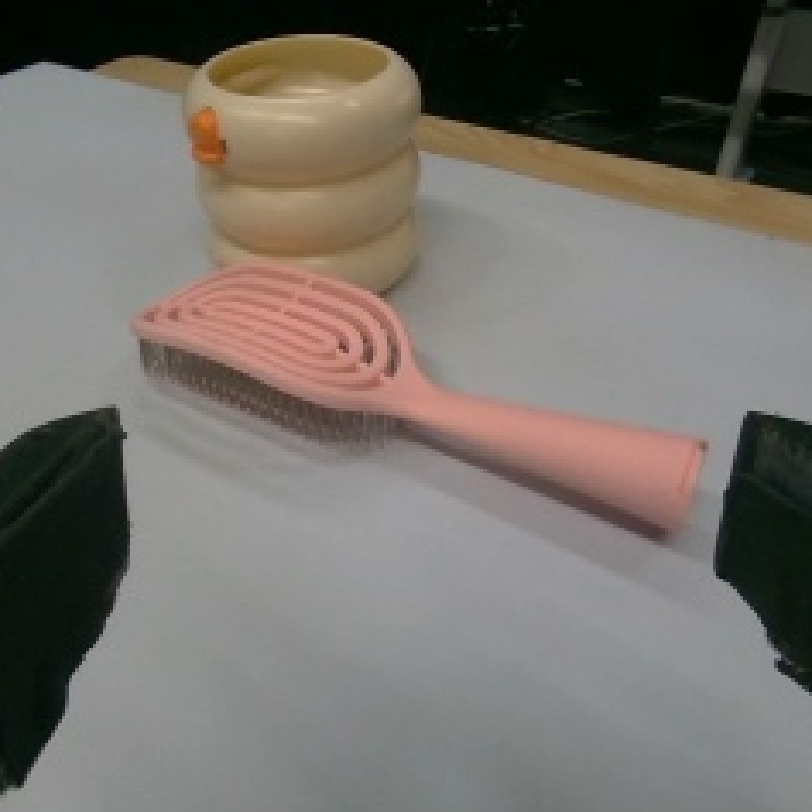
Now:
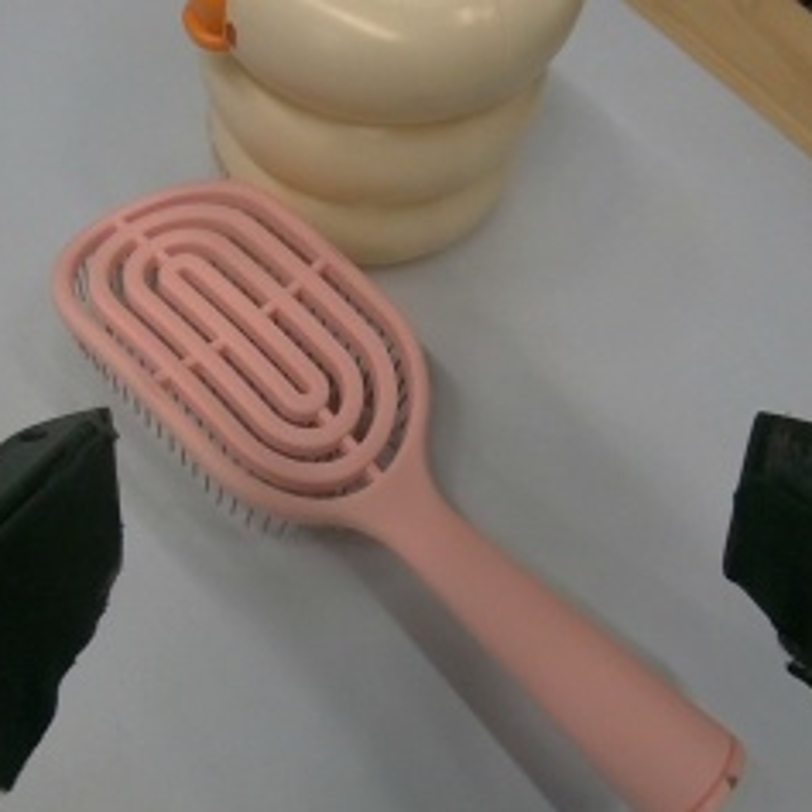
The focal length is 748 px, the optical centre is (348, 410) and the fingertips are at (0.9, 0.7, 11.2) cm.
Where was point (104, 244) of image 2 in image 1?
[160, 311]
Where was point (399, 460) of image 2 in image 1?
[400, 372]
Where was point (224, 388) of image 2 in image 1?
[267, 346]
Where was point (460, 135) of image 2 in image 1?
[374, 181]
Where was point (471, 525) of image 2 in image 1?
[464, 394]
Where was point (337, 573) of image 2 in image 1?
[380, 471]
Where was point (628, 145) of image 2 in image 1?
[495, 219]
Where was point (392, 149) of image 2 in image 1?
[333, 197]
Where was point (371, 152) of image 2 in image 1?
[321, 202]
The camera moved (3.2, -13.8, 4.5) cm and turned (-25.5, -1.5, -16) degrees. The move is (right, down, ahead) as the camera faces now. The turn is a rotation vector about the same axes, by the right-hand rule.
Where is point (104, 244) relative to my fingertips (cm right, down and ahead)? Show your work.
Same point in image 1: (160, 311)
Lens distortion: small
Without the rotation = (160, 311) rotated by (25.5, 1.5, 16) degrees = (239, -130)
Disparity in y = -130 - 244 = -374 px
Pixels from centre = -130 - 410 = -540 px
Depth = (focal length * move down - pixels from centre * move ahead) / disparity = (748 * (-13.8) - (-540) * 4.5) / (-374) = (-10322.4 - (-2430)) / (-374) = -7892.4 / (-374) = 21.1 cm
Right of the camera = (x - centre x) * depth / focal length = (104 - 348) * 21.1 / 748 = -6.9 cm
Down from the camera = (y - centre y) * depth / focal length = (244 - 410) * 21.1 / 748 = -4.7 cm
From the fingertips = (right, down, depth) - fingertips = (-6.9, -4.7, 21.1) - (0.9, 0.7, 11.2) = (-7.8, -5.4, 9.9) cm
Between the fingers? no
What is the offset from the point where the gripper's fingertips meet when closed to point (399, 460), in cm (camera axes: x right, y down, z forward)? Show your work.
Same point in image 1: (400, 372)
Lens distortion: small
Without the rotation = (400, 372) rotated by (25.5, 1.5, 16) degrees = (488, 32)
Disparity in y = 32 - 460 = -428 px
Pixels from centre = 32 - 410 = -378 px
Depth = (focal length * move down - pixels from centre * move ahead) / disparity = (748 * (-13.8) - (-378) * 4.5) / (-428) = (-10322.4 - (-1701)) / (-428) = -8621.4 / (-428) = 20.1 cm
Right of the camera = (x - centre x) * depth / focal length = (399 - 348) * 20.1 / 748 = 1.4 cm
Down from the camera = (y - centre y) * depth / focal length = (460 - 410) * 20.1 / 748 = 1.3 cm
From the fingertips = (right, down, depth) - fingertips = (1.4, 1.3, 20.1) - (0.9, 0.7, 11.2) = (0.5, 0.6, 8.9) cm
Between the fingers? no
